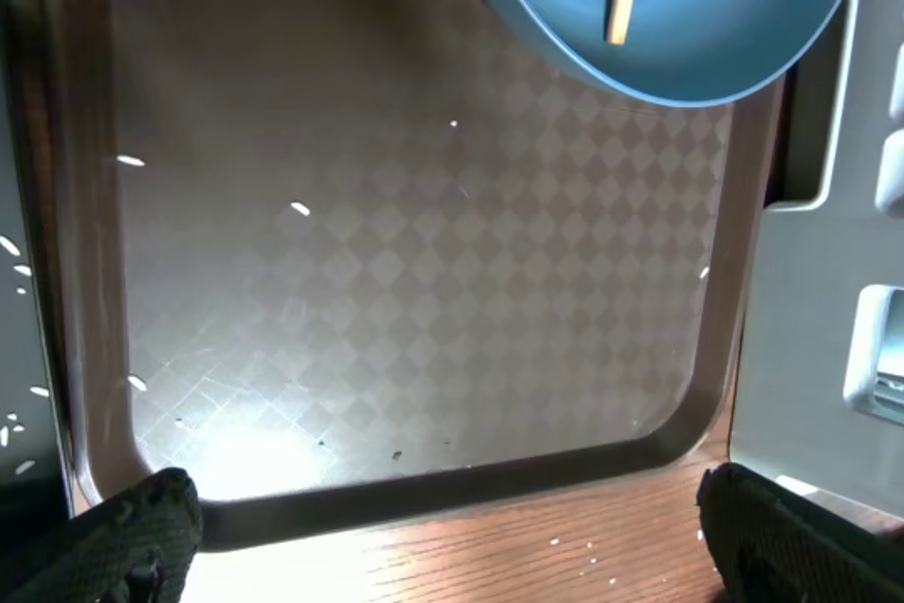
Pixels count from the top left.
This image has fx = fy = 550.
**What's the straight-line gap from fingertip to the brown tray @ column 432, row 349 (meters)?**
0.137 m.

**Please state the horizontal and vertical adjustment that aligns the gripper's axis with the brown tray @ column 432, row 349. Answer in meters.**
The in-plane displacement from the gripper axis to the brown tray @ column 432, row 349 amounts to 0.005 m left and 0.047 m down.

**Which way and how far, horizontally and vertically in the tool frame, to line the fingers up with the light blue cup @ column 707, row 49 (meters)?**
Aligning the claw with the light blue cup @ column 707, row 49 in the tool frame takes 0.113 m right and 0.068 m up.

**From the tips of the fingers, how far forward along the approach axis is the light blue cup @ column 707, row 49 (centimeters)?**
Close to 18.6 cm.

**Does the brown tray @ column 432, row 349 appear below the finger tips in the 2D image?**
No.

